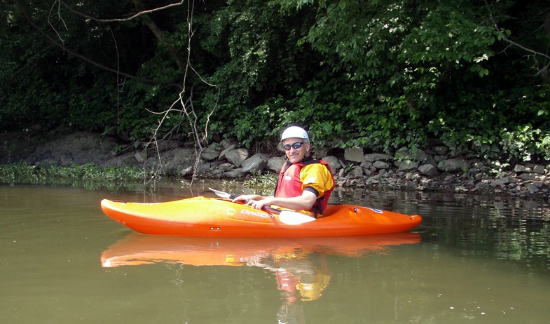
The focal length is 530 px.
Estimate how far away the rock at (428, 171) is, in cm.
912.5
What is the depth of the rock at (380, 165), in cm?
963.3
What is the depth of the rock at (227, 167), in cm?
1060.9
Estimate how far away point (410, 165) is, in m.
9.352
